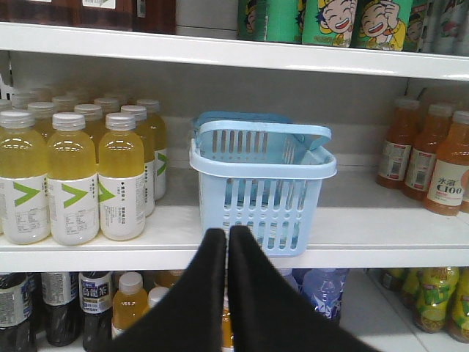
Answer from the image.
Estimate the distance between the fingertips and the basket handle at (300,131).
Answer:
That's about 0.364 m.
